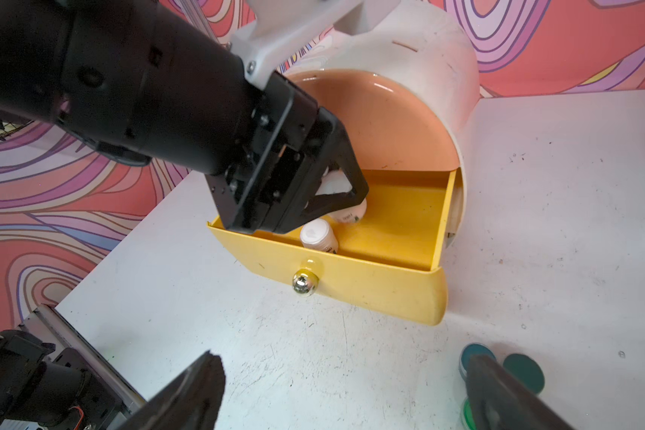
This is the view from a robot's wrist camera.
How far forward until the jaws are level with the cream chest near column 430, row 58?
(A) 26 cm
(B) 37 cm
(C) 12 cm
(D) 18 cm
(D)
How far are the pincers' tips from the pulled-out yellow drawer near column 371, row 281?
(A) 19 cm
(B) 5 cm
(C) 10 cm
(C)
How much distance separates the camera from the gold knob near column 304, row 283?
(A) 22 cm
(B) 32 cm
(A)
How far above or below the gripper's pointing line does the cream chest near column 430, row 58 sit in the in-hand camera?
(A) 11 cm up
(B) 11 cm down
(A)
Q: lateral offset of the cream chest near column 430, row 58 from the end effector's fingertips.
(A) 6 cm right
(B) 6 cm left
(A)
